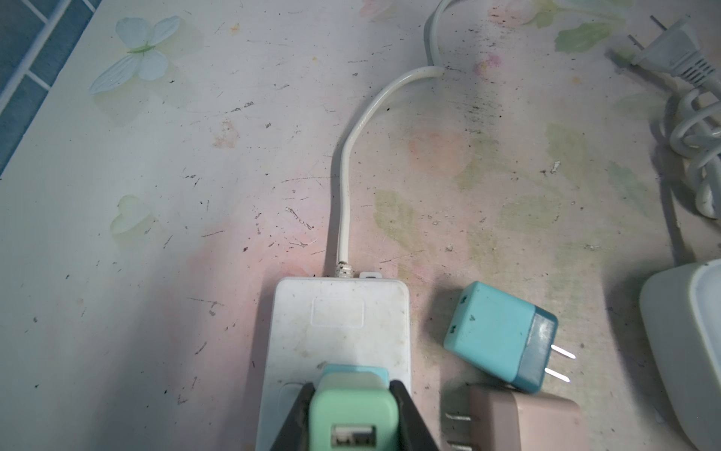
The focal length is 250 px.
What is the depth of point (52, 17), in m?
0.30
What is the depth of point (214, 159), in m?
0.22
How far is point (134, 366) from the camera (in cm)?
17.7
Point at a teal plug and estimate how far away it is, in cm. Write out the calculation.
Pixel: (501, 331)
Edge pixels: (496, 376), (532, 304)
Apparent size = √((532 − 496)² + (376 − 304)²) = 80 px
Real size ≈ 4.1 cm
Distance from the camera = focal length × real size / apparent size = 250 × 4.1 / 80 = 12.8 cm
